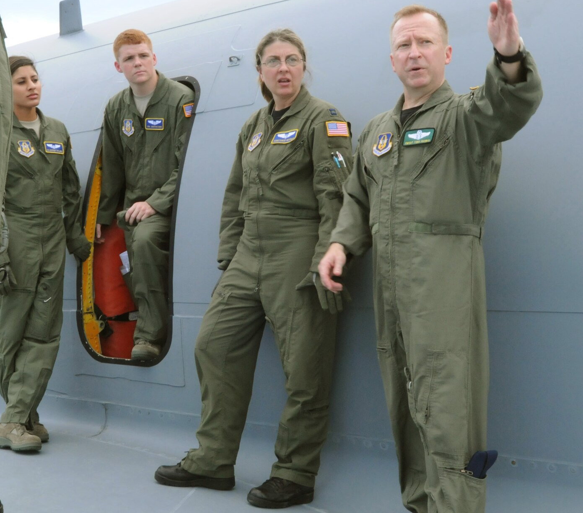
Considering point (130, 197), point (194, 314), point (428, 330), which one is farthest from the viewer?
point (130, 197)

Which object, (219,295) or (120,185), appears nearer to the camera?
(219,295)

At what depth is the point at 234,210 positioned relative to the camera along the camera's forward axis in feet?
10.6

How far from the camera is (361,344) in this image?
2.95 metres

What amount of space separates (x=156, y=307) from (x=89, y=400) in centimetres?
67

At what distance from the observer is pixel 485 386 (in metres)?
2.30

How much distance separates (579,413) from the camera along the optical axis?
2458 mm

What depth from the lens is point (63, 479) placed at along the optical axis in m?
3.19

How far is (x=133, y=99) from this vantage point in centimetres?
394

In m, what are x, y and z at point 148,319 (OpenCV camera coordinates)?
(-0.74, 0.33, 3.75)

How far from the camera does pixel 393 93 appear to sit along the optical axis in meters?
2.96

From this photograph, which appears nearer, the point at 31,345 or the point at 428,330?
the point at 428,330

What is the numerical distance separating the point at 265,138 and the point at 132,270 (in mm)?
1166

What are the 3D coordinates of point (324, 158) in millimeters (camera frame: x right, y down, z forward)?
(134, -396, 2932)

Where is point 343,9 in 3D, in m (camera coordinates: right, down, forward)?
(0.23, -1.11, 3.23)

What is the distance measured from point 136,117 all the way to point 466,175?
220 cm

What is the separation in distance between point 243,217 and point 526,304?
1.26 metres

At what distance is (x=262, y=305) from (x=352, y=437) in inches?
25.3

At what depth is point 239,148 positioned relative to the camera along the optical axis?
10.6ft

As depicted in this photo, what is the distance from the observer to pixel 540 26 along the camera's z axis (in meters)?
2.62

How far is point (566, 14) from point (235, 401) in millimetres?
1988

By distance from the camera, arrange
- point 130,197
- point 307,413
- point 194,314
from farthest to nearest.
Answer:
1. point 130,197
2. point 194,314
3. point 307,413
